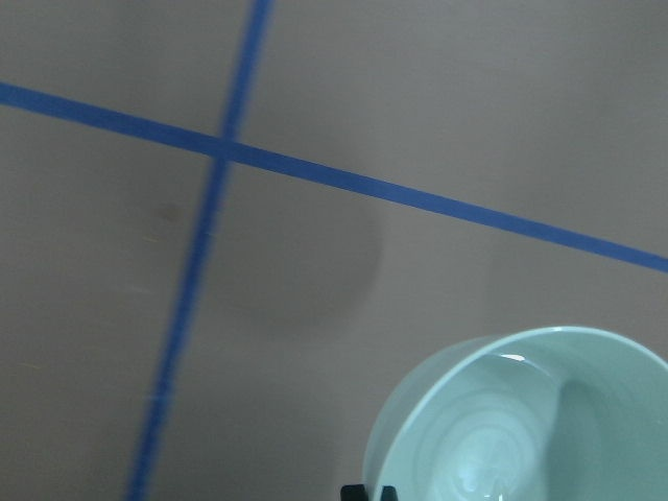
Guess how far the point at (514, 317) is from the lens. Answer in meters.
about 0.310 meters
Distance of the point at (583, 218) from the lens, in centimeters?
about 31.4 centimeters
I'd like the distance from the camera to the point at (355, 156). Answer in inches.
about 10.7 inches
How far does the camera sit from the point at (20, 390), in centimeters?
about 24.5 centimeters
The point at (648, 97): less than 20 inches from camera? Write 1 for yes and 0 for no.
1
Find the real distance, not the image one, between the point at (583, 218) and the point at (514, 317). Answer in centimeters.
about 7.9 centimeters
